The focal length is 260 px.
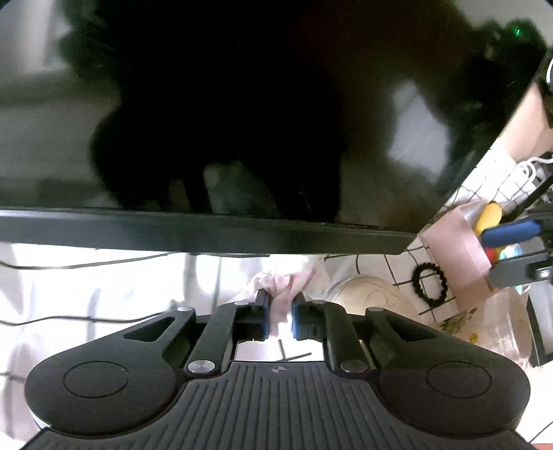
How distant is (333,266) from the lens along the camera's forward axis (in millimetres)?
201

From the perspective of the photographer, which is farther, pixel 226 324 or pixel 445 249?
pixel 445 249

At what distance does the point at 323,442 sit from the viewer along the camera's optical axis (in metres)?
0.036

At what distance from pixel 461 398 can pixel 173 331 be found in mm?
84

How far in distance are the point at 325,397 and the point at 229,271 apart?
11.3 centimetres

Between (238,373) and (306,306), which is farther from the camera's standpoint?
(306,306)

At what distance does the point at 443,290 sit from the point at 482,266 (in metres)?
0.059

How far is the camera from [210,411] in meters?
0.043

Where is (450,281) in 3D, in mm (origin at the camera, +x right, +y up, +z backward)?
(213, -64, -266)

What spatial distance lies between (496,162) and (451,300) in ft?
0.967

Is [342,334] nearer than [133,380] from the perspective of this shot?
No

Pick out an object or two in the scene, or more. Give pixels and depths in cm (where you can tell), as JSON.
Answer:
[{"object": "crumpled pink-and-white soft cloth", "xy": [282, 289]}, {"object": "black glossy monitor", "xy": [214, 228]}, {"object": "pale pink open box", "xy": [456, 242], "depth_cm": 25.7}, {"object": "black beaded ring", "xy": [429, 283]}]

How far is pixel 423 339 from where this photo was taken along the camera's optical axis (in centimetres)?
6.7

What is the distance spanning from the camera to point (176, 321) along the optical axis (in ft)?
0.263

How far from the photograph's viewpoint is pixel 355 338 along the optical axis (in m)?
0.073

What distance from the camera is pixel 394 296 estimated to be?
0.160 meters

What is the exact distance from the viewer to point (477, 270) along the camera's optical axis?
0.236 metres

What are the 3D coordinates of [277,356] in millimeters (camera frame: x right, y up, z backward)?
(-2, -80, -150)
